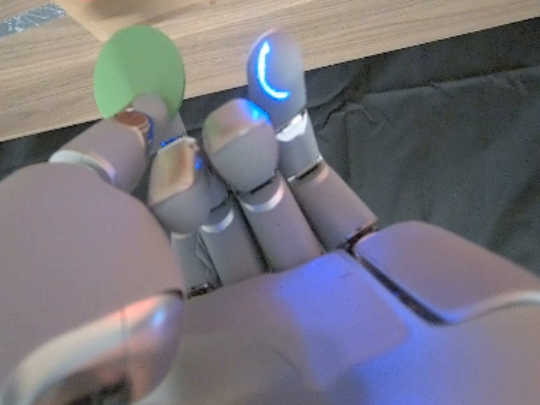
<question>How far into the scene is the surface at <401, 203>, counting from the camera? Report lengths in cm. Answer in a sentence.</question>
<answer>The range from the camera to the surface at <401, 203> is 53.7 cm.</answer>
<question>The surface at <339, 77> — depth? Report lengths in cm. Answer in a sentence.</question>
<answer>Looking through the camera, the surface at <339, 77> is about 52.9 cm away.</answer>
<question>Depth reading at the surface at <472, 215>? Report lengths in cm. Answer in a sentence.</question>
<answer>In camera coordinates, the surface at <472, 215> has a depth of 54.4 cm.</answer>
<question>Distance from camera to the surface at <455, 101>: does it exceed 30 cm? Write 1 for yes and 0 for no.</question>
<answer>1</answer>
